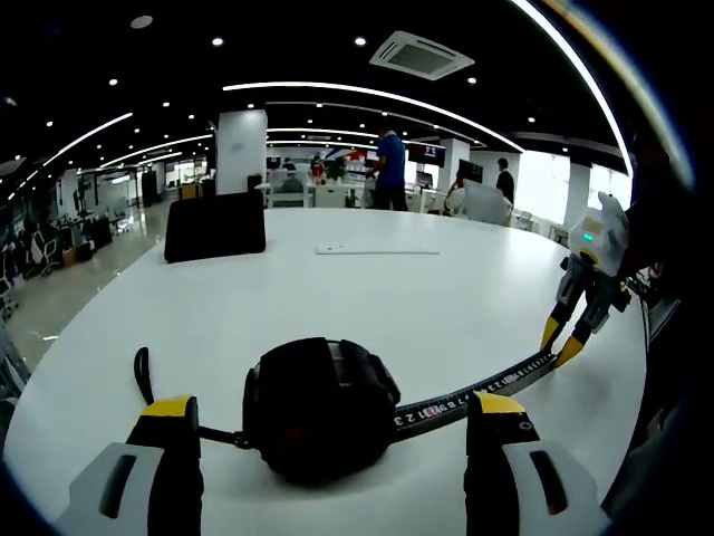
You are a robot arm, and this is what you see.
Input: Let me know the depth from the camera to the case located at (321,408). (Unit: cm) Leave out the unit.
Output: 9.3
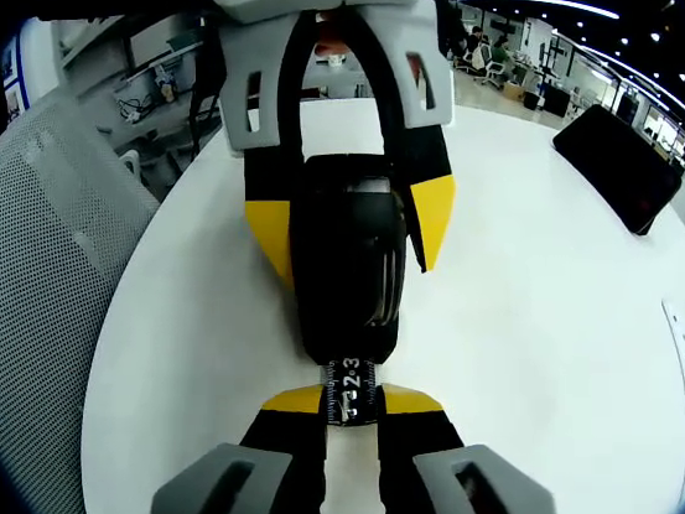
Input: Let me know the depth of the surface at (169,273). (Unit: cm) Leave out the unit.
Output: 17.8
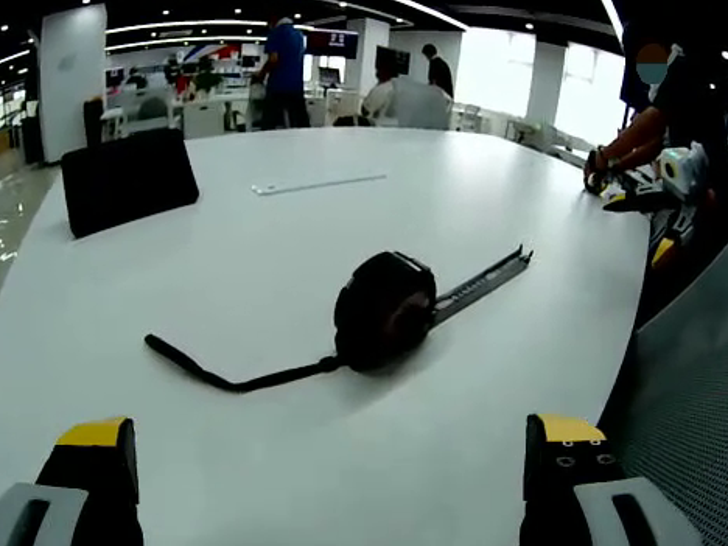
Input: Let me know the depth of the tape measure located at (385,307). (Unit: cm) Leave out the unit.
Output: 23.4
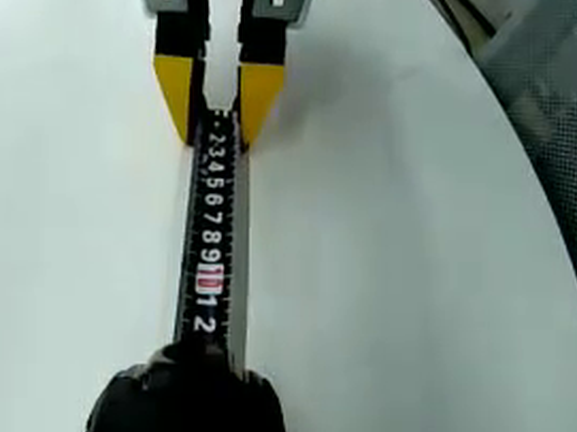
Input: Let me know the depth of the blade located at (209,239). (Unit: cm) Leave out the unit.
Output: 19.7
